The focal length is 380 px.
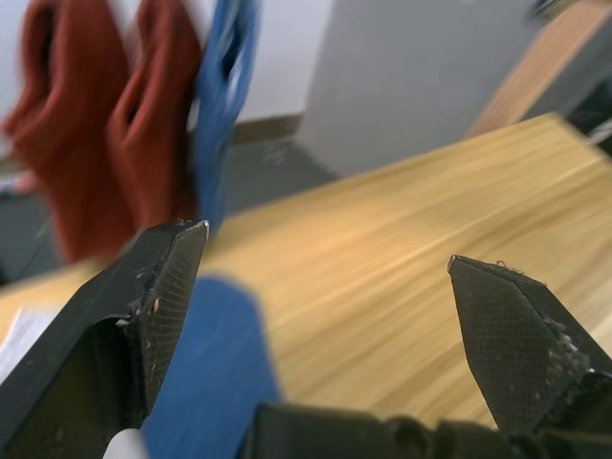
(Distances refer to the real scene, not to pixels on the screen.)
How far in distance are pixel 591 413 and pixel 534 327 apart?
16 mm

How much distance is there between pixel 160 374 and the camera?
0.234 ft

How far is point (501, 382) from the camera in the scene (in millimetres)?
77

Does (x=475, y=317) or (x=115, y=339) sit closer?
(x=115, y=339)

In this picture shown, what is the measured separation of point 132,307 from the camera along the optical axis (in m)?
0.060

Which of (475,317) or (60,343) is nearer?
(60,343)

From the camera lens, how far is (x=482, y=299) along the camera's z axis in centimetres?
8.8

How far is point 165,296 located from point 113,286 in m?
0.010

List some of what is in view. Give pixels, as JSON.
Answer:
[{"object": "hanging socks", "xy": [125, 143]}]

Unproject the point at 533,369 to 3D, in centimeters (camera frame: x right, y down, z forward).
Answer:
(4.3, 2.7, 6.9)

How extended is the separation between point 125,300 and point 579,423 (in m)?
0.080

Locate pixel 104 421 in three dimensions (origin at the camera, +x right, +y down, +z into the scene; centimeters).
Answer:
(-3.3, 3.3, 6.2)

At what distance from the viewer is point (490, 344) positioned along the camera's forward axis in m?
0.083

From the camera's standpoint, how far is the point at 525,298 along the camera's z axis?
0.240 feet

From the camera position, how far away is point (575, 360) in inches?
2.37

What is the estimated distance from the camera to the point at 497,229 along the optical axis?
32.9 centimetres

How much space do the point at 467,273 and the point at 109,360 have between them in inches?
3.28
